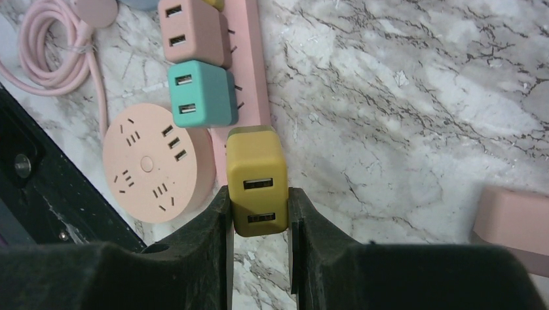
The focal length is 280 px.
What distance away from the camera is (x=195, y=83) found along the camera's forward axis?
17.4cm

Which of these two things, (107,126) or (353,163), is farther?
(107,126)

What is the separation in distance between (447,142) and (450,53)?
0.060 meters

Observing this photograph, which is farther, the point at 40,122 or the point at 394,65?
the point at 40,122

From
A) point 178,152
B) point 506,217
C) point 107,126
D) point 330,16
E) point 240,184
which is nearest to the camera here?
point 240,184

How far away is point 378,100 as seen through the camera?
0.206 metres

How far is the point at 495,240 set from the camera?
0.166m

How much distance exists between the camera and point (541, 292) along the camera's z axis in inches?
7.14

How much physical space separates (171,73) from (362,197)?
161 millimetres

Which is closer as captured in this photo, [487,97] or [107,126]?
[487,97]

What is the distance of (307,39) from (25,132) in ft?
1.167

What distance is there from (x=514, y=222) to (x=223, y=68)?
0.690 feet

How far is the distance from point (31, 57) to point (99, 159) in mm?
137

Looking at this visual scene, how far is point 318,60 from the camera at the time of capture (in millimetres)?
219

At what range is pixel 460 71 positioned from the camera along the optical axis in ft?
0.613

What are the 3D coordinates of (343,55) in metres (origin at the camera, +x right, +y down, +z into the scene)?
(0.052, -0.075, 0.212)

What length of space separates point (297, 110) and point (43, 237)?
0.360 m

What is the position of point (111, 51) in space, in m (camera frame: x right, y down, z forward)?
(-0.167, -0.107, 0.292)

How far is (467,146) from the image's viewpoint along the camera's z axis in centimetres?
18.9

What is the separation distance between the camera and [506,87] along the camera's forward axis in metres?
0.179

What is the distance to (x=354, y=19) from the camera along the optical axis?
207 millimetres

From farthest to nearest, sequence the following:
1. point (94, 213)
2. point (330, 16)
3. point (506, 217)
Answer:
1. point (94, 213)
2. point (330, 16)
3. point (506, 217)

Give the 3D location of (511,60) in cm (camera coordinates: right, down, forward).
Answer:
(15.0, -6.0, 17.7)
